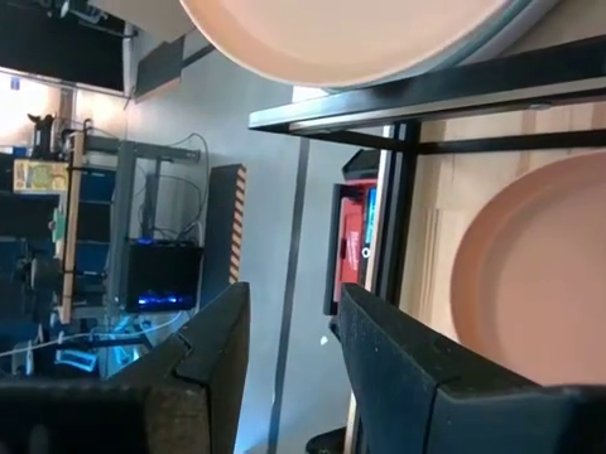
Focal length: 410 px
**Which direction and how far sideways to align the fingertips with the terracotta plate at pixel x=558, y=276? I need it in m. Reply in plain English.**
The side offset from the fingertips to the terracotta plate at pixel x=558, y=276 works out to 0.188 metres to the right.

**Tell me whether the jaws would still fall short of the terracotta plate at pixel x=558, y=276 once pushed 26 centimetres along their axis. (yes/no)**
No.

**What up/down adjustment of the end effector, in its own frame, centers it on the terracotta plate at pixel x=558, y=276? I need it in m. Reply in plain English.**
The gripper's vertical error to the terracotta plate at pixel x=558, y=276, expressed in its own frame, is 0.067 metres down.

